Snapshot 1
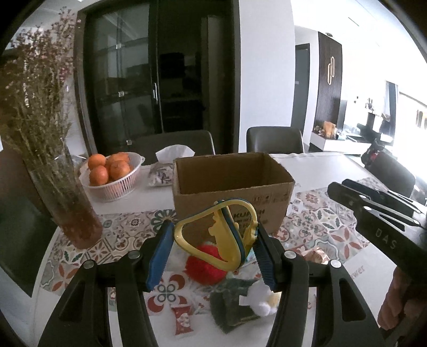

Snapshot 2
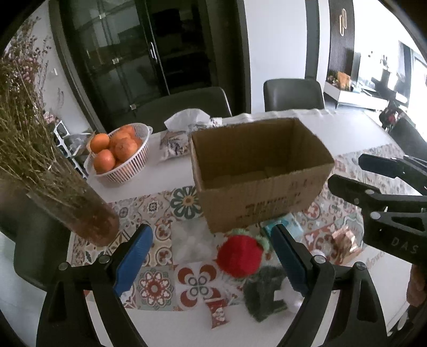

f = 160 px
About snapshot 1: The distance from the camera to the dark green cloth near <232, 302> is 22 centimetres.
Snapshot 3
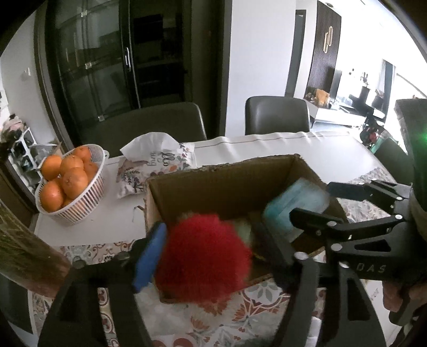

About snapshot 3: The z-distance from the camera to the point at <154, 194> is 21 centimetres.
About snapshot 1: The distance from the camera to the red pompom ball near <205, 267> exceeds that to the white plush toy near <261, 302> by 7 centimetres.
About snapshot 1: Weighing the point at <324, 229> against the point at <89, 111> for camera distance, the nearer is the point at <324, 229>.
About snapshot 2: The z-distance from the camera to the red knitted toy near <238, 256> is 24 centimetres.
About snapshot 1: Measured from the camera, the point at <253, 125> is 151 centimetres away.
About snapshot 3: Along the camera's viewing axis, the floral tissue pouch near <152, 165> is 35 centimetres out.
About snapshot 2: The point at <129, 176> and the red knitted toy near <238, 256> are 38 centimetres apart.
